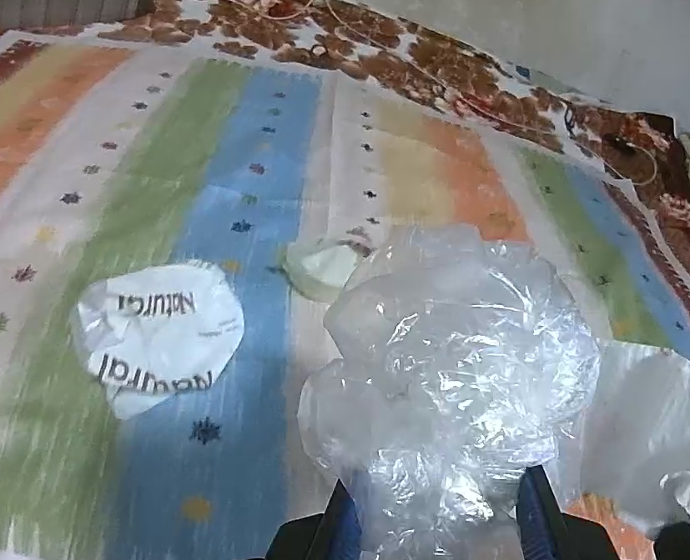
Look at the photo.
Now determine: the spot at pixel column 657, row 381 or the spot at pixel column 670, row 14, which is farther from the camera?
the spot at pixel column 670, row 14
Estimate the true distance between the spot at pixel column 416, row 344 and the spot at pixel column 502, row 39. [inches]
49.4 inches
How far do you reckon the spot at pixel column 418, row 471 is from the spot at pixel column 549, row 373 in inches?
1.6 inches
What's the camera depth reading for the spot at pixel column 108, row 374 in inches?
11.8 inches
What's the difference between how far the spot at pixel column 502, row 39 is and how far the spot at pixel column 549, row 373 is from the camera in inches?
40.5 inches
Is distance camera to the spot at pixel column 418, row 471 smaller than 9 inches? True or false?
true
